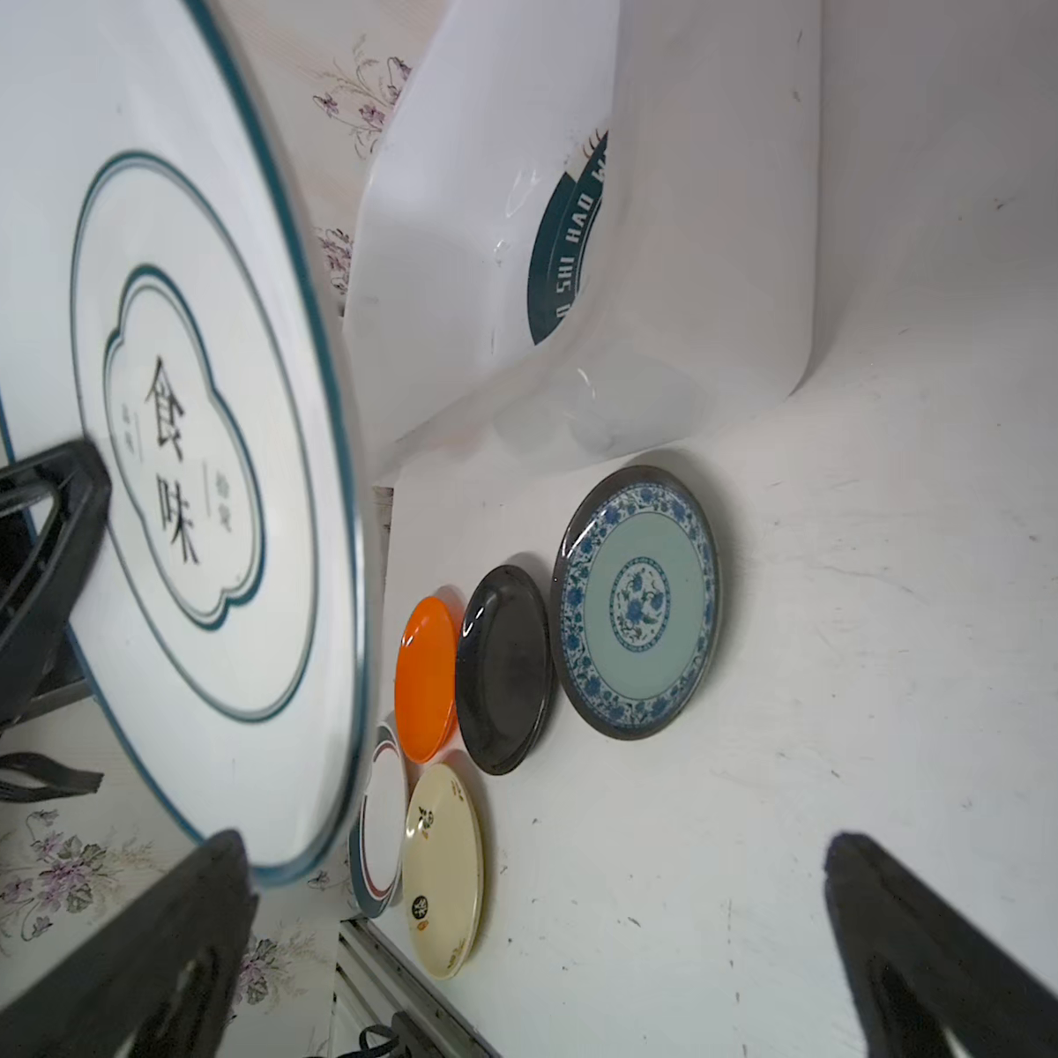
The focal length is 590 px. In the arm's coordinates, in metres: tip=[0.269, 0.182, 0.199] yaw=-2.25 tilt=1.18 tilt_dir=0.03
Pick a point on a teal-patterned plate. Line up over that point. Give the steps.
Teal-patterned plate: at (636, 582)
Where the gripper would land: (1037, 803)
Error right in the picture ≈ -0.180 m
Error up in the picture ≈ 0.104 m
Picture right, in the arm's axes = (cos(yaw), sin(yaw)) = (cos(-2.25), sin(-2.25)) = (-0.628, -0.778)
Picture up, in the arm's axes = (-sin(yaw), cos(yaw)) = (0.778, -0.628)
Move = error right × picture right + error up × picture up = -0.180 × (-0.628, -0.778) + 0.104 × (0.778, -0.628) = (0.194, 0.075) m
Goal = tip + move = (0.269, 0.182) + (0.194, 0.075) = (0.463, 0.257) m
Distance to move = √(0.194² + 0.075²) = 0.208 m
Lined up to begin with (within 0.02 m)? 0.208 ≥ 0.02, so no
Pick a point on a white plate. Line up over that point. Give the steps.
White plate: at (160, 336)
Where the gripper would land: (1037, 803)
Error right in the picture ≈ -0.047 m
Error up in the picture ≈ 0.095 m
Picture right, in the arm's axes = (cos(yaw), sin(yaw)) = (cos(-2.25), sin(-2.25)) = (-0.628, -0.778)
Picture up, in the arm's axes = (-sin(yaw), cos(yaw)) = (0.778, -0.628)
Move = error right × picture right + error up × picture up = -0.047 × (-0.628, -0.778) + 0.095 × (0.778, -0.628) = (0.103, -0.023) m
Goal = tip + move = (0.269, 0.182) + (0.103, -0.023) = (0.372, 0.159) m
Distance to move = √(0.103² + (-0.023)²) = 0.106 m
Lined up to begin with (within 0.02 m)? 0.106 ≥ 0.02, so no
